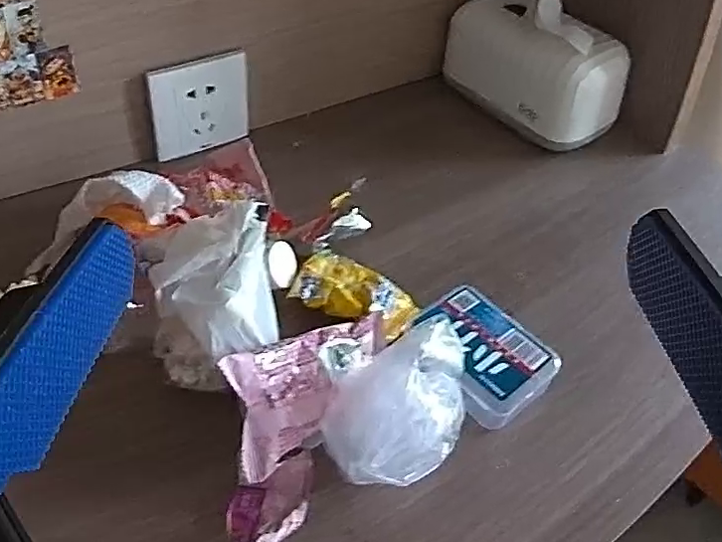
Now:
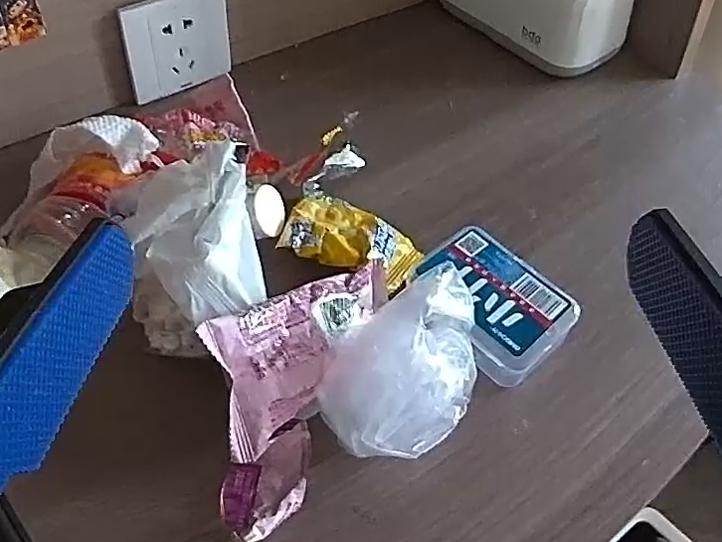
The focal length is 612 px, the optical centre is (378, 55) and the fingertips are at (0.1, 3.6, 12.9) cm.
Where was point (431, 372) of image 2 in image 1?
[423, 409]
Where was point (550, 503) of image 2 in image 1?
[528, 533]
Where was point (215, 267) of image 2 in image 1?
[234, 310]
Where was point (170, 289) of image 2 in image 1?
[193, 328]
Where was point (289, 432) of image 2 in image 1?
[294, 458]
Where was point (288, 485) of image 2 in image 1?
[290, 507]
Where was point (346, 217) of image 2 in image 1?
[351, 273]
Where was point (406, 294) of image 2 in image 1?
[403, 341]
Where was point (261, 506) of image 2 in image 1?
[265, 523]
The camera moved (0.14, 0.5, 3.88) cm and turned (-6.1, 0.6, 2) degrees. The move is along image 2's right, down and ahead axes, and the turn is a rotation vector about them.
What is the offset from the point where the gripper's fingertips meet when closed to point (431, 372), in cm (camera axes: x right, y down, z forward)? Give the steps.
In image 1: (423, 409)
Lens distortion: too large to triangulate
Depth ≈ 23.0 cm
Right of the camera ≈ 2.2 cm
Down from the camera ≈ 13.2 cm
From the fingertips = (right, down, depth) - fingertips = (2.2, 13.2, 23.0) - (0.1, 3.6, 12.9) = (2.1, 9.6, 10.1) cm
If I closed now, would that point be between the fingertips? no
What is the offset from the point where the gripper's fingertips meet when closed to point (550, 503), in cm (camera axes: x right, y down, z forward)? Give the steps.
In image 1: (528, 533)
Lens distortion: too large to triangulate
Depth ≈ 22.2 cm
Right of the camera ≈ 8.1 cm
Down from the camera ≈ 21.1 cm
From the fingertips = (right, down, depth) - fingertips = (8.1, 21.1, 22.2) - (0.1, 3.6, 12.9) = (8.0, 17.5, 9.3) cm
If I closed now, would that point be between the fingertips? no
